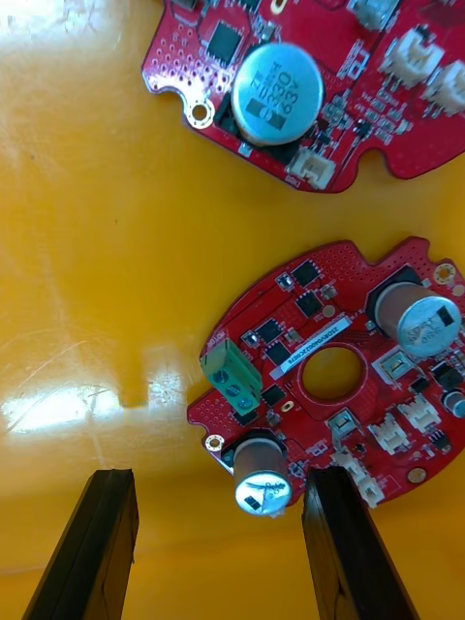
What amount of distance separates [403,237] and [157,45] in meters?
0.08

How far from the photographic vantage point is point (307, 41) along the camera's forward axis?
2.98 inches

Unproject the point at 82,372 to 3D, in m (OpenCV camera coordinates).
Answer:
(-0.041, 0.021, 0.111)

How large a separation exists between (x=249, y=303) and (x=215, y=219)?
25 millimetres

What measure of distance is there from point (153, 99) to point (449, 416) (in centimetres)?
12.3

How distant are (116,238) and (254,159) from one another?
0.04 metres

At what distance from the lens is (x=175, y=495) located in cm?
13.6

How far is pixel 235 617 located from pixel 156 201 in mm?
142

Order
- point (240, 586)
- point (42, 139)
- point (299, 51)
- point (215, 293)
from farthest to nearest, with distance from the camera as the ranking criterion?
point (240, 586) → point (215, 293) → point (42, 139) → point (299, 51)

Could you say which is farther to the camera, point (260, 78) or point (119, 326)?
point (119, 326)

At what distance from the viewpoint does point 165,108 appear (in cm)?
8.6

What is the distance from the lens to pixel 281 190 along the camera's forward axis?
9.6cm

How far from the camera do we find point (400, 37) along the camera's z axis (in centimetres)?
7.5

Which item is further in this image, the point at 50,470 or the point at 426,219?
the point at 50,470

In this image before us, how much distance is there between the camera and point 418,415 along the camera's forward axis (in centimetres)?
11.3

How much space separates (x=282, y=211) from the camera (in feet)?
0.32

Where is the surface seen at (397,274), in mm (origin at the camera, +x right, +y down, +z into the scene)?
(48, -7, 105)

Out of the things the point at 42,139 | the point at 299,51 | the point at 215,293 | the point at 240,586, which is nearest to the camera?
the point at 299,51

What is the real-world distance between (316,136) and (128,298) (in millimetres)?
62

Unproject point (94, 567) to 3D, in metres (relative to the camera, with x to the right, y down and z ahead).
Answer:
(-0.027, 0.056, 0.079)

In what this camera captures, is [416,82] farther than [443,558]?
No

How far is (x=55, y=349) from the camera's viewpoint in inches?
4.23

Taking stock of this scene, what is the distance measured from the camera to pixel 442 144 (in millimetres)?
81
